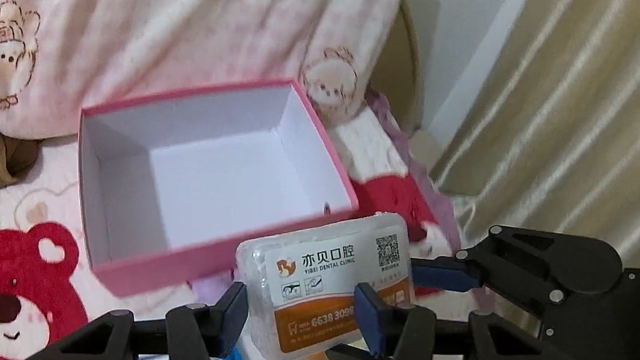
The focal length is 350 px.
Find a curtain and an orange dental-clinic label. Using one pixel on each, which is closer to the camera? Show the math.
Curtain: pixel (553, 84), depth ≈ 54.3 cm
Orange dental-clinic label: pixel (323, 267), depth ≈ 15.9 cm
Comparison: 15.9 < 54.3
Answer: orange dental-clinic label
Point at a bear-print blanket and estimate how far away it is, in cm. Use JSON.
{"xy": [10, 295], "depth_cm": 31.1}
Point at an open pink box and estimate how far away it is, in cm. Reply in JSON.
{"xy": [220, 257], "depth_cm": 35.6}
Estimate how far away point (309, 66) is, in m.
0.487
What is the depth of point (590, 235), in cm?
53.7
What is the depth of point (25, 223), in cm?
35.9
